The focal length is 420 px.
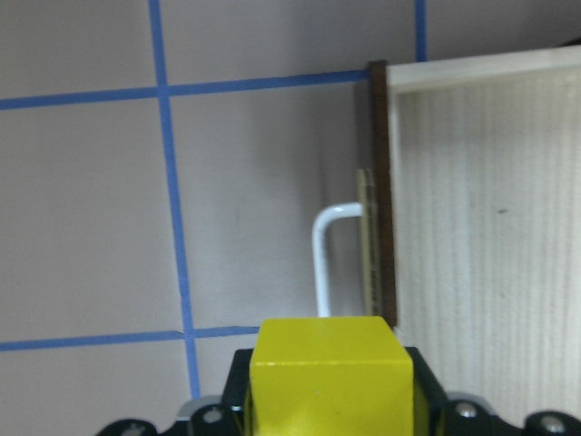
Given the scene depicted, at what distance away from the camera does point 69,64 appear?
0.387m

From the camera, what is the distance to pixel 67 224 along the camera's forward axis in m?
0.410

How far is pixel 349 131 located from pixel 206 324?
0.783ft

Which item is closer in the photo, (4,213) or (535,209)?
(535,209)

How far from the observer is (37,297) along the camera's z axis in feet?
1.382

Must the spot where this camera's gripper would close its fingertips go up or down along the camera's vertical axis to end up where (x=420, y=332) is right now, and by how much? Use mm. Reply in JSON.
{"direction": "down", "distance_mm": 23}

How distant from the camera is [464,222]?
289 millimetres

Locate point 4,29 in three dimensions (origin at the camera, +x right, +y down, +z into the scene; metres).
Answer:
(-0.263, -0.174, 0.381)

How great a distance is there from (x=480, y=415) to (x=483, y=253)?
205mm

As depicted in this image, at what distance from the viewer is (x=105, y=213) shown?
40.9 centimetres

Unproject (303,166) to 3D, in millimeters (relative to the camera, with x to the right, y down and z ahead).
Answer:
(10, -51, 405)

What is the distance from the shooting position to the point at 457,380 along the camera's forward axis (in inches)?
12.07

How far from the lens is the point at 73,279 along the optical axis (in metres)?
0.418

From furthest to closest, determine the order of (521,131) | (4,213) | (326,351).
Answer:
(4,213), (521,131), (326,351)

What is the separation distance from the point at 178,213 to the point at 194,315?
4.11 inches

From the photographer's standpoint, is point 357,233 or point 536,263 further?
point 357,233

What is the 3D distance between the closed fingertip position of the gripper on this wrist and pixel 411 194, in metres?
0.161

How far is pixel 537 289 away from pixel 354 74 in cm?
23.8

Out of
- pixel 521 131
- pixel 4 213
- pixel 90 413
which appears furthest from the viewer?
pixel 90 413

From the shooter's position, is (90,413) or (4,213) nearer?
(4,213)

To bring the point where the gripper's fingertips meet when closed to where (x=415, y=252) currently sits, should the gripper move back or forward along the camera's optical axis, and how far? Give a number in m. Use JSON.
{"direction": "forward", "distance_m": 0.132}

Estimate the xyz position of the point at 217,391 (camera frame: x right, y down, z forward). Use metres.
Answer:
(-0.079, 0.179, 0.438)

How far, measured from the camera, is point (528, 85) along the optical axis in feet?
0.901

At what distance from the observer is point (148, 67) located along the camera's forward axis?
0.388 m

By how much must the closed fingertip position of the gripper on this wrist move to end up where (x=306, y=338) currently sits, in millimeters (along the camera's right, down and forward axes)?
(-8, -16, -14)

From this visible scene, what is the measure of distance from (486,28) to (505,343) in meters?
0.280

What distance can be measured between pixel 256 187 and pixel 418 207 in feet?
0.563
